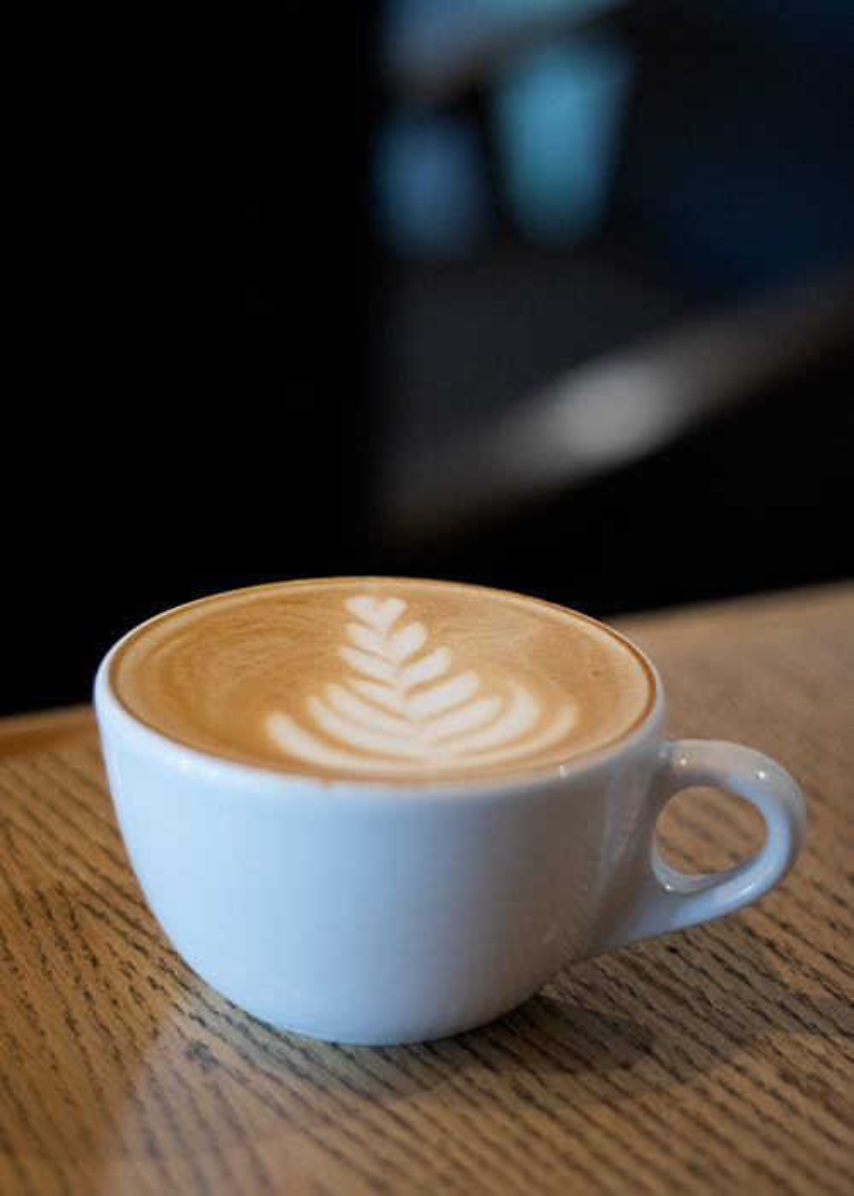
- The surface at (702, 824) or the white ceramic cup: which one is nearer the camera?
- Of the surface at (702, 824) and the white ceramic cup, the camera is closer to the white ceramic cup.
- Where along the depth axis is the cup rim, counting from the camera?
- From where the picture was taken, the cup rim is about 39.2 cm away.
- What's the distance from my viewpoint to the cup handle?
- The scene depth at the cup handle is 43.9 cm.
